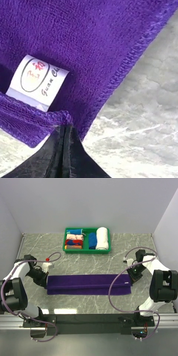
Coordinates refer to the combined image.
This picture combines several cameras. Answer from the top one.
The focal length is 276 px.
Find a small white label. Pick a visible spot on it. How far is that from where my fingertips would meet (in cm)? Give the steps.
Where the fingertips would meet: at (65, 132), depth: about 14.9 cm
Small white label: at (36, 82), depth: about 15.2 cm
Ahead = object depth - fingertip depth = 15.2 - 14.9 = 0.3 cm
Right of the fingertips: about -1.6 cm
Down from the fingertips: about -2.7 cm
Distance = sqrt(ahead^2 + right^2 + down^2) = sqrt(0.3^2 + (-1.6)^2 + (-2.7)^2) = 3.2 cm
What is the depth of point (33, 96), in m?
0.154
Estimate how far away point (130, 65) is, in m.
0.148
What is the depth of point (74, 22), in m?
0.144
